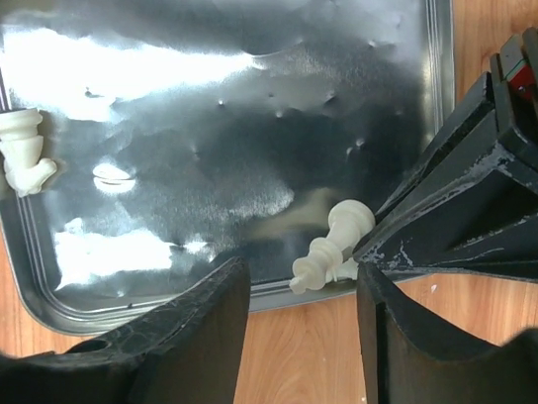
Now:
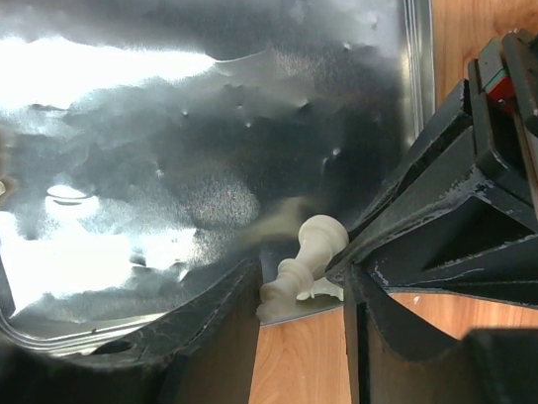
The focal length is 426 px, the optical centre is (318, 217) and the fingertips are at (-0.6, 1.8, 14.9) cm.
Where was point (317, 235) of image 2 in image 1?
[346, 217]
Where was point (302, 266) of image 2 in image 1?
[332, 245]
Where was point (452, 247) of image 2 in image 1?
[474, 224]
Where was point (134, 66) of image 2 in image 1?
[177, 59]
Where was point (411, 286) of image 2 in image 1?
[434, 266]
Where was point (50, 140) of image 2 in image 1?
[98, 125]
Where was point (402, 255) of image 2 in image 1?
[426, 235]
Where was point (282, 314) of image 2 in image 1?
[310, 291]
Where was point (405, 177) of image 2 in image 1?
[431, 161]
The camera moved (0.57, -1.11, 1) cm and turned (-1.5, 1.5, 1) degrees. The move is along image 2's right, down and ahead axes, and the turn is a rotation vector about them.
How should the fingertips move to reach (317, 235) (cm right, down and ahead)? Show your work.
Same point in image 1: (346, 217)
Lens distortion: small
Without the rotation = (346, 217) rotated by (1.5, -1.5, -1) degrees = (335, 205)
Parallax in y = 205 - 235 = -30 px
Pixels from centre = 205 - 217 = -12 px
Depth = (focal length * move down - pixels from centre * move ahead) / parallax = (426 * (-1.11) - (-12) * 1) / (-30) = (-472.86 - (-12)) / (-30) = -460.86 / (-30) = 15.4 cm
Right of the camera = (x - centre x) * depth / focal length = (317 - 318) * 15.4 / 426 = 0.0 cm
Down from the camera = (y - centre y) * depth / focal length = (235 - 217) * 15.4 / 426 = 0.7 cm
From the fingertips = (right, down, depth) - fingertips = (0.0, 0.7, 15.4) - (-0.6, 1.8, 14.9) = (0.6, -1.1, 0.5) cm
If I closed now, would that point be between the fingertips? maybe
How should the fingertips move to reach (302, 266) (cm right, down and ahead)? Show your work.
Same point in image 1: (332, 245)
Lens distortion: small
Without the rotation = (332, 245) rotated by (1.5, -1.5, -1) degrees = (321, 234)
Parallax in y = 234 - 266 = -32 px
Pixels from centre = 234 - 217 = 17 px
Depth = (focal length * move down - pixels from centre * move ahead) / parallax = (426 * (-1.11) - 17 * 1) / (-32) = (-472.86 - 17) / (-32) = -489.86 / (-32) = 15.3 cm
Right of the camera = (x - centre x) * depth / focal length = (302 - 318) * 15.3 / 426 = -0.6 cm
Down from the camera = (y - centre y) * depth / focal length = (266 - 217) * 15.3 / 426 = 1.8 cm
From the fingertips = (right, down, depth) - fingertips = (-0.6, 1.8, 15.3) - (-0.6, 1.8, 14.9) = (0.0, 0.0, 0.4) cm
If I closed now, would that point be between the fingertips? yes
